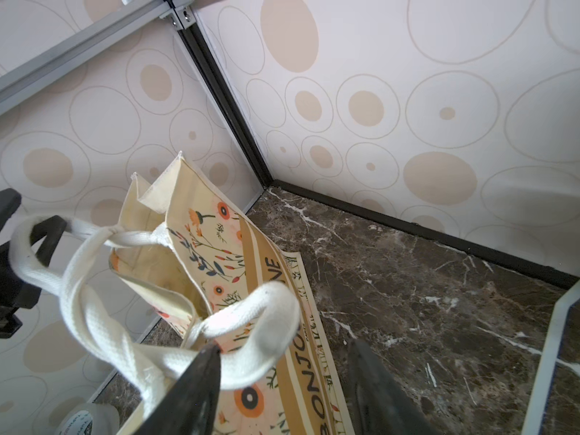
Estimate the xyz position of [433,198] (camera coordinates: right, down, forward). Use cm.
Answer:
(25.0, -3.2, 42.9)

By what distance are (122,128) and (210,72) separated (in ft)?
0.668

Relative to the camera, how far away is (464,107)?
0.302m

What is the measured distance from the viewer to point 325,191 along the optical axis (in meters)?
0.607

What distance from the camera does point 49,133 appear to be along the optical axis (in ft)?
1.196

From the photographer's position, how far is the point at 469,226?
422 millimetres

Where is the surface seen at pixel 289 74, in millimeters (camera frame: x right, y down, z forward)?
(-1, -232, 421)

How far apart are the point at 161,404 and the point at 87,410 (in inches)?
21.80

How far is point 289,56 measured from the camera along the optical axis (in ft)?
1.290

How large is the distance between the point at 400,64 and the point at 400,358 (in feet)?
1.233

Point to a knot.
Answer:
(113, 234)

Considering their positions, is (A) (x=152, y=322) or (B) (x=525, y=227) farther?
(A) (x=152, y=322)

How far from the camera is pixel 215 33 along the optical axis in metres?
0.449

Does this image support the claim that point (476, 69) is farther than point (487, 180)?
No

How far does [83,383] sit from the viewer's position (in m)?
0.506

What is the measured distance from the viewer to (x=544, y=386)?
29.6cm

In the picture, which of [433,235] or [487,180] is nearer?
[487,180]

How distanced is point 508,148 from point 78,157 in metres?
0.634
